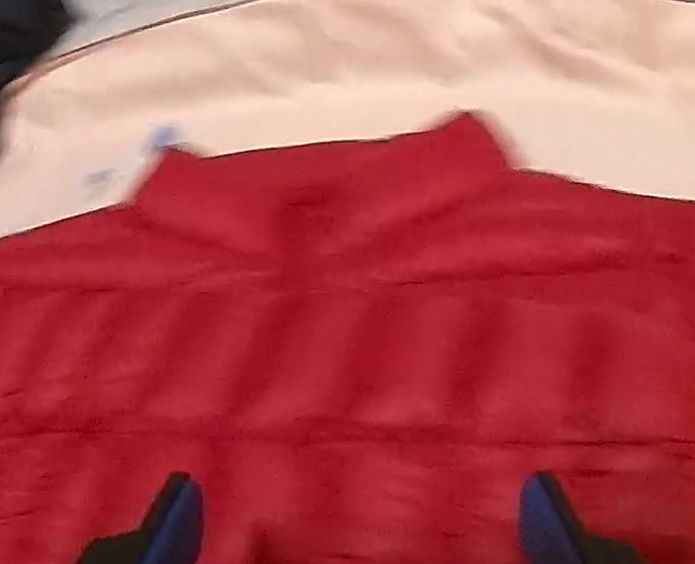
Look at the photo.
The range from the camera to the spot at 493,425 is 16.1 centimetres.
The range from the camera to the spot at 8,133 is 50.6 centimetres.
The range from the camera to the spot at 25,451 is 19.4 centimetres.
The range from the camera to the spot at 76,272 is 27.2 centimetres.
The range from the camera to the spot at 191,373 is 19.5 centimetres.
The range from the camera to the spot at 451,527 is 14.5 centimetres.
